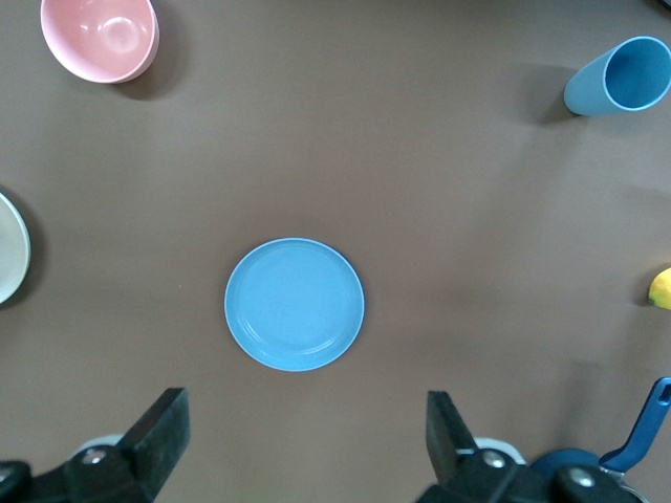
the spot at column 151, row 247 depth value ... 58.7 cm.
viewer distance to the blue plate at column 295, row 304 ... 59.9 cm.
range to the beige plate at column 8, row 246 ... 57.0 cm.
